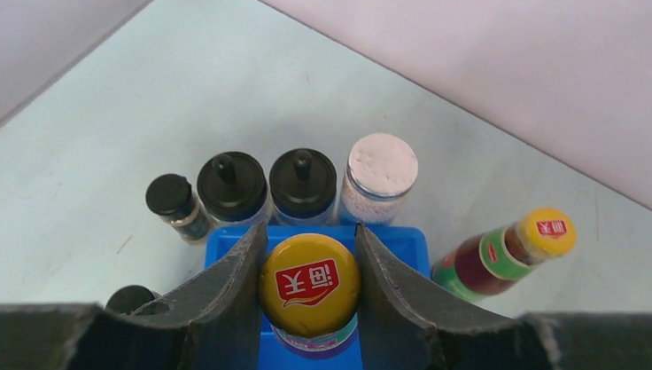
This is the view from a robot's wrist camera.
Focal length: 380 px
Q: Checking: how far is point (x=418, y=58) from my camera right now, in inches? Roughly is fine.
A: 20
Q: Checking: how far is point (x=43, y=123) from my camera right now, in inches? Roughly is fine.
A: 19
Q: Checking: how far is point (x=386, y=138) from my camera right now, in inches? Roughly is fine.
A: 13
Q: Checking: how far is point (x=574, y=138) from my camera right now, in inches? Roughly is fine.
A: 18
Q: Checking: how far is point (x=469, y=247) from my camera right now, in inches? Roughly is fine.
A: 13
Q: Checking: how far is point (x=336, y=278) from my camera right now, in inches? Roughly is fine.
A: 5
